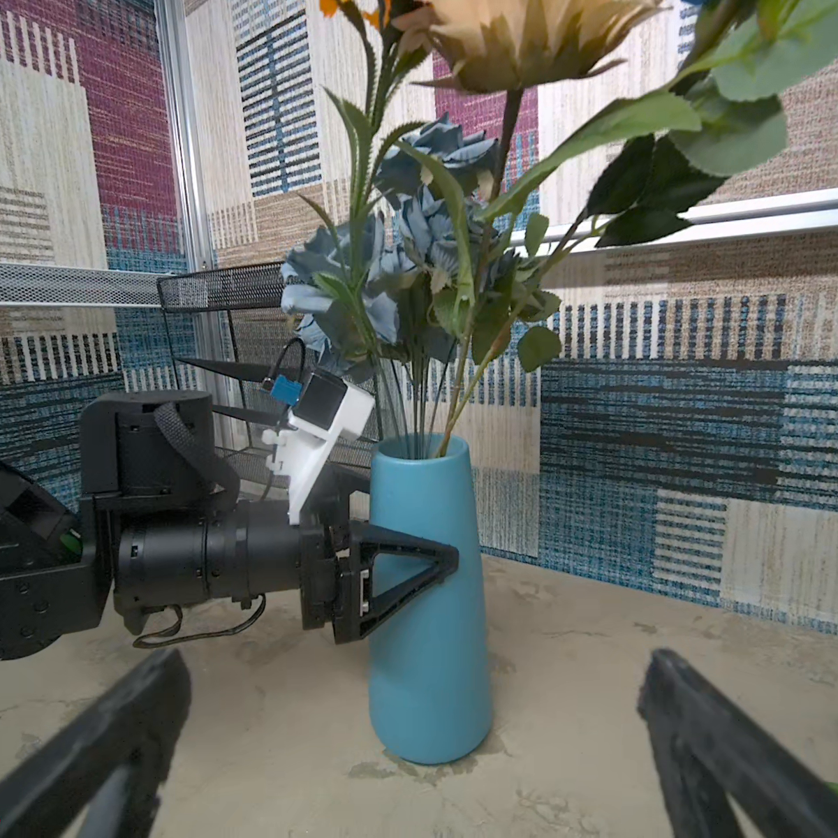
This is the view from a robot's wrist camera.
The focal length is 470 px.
Horizontally in the camera view, the space between the blue vase located at <428, 650> and the big green leaf located at <758, 68> lies on which side of the big green leaf located at <758, 68>, right or left?
left
If you average the pixel positions of the big green leaf located at <758, 68> and the blue vase located at <428, 650>, is the result to the left or right of the big green leaf located at <758, 68>?
left
Scanning the photo bottom row first and moving up, which gets encountered later, the blue vase located at <428, 650> or the big green leaf located at <758, 68>?
the big green leaf
Reading the photo as a north-up map, which of the blue vase located at <428, 650> or the big green leaf located at <758, 68> would you reach first when walking in from its northern edge?
the big green leaf
